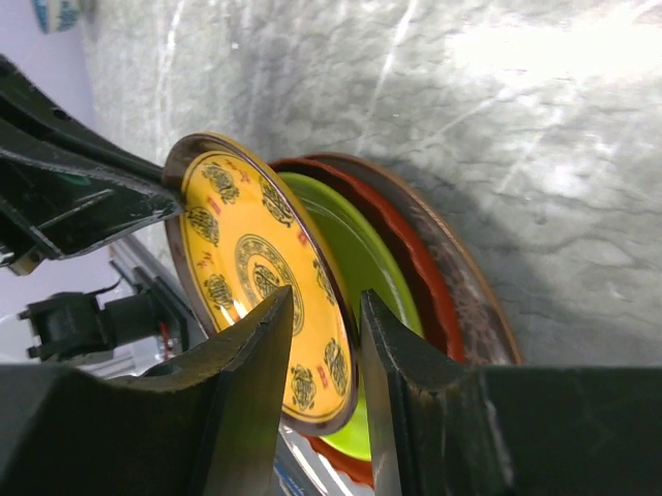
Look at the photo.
The left-right offset of the lime green plate at (366, 264) with respect to the end effector is 16 millimeters right.
Distance from the claw tips to the gold-patterned plate at (244, 240) is estimated at 71 millimeters.
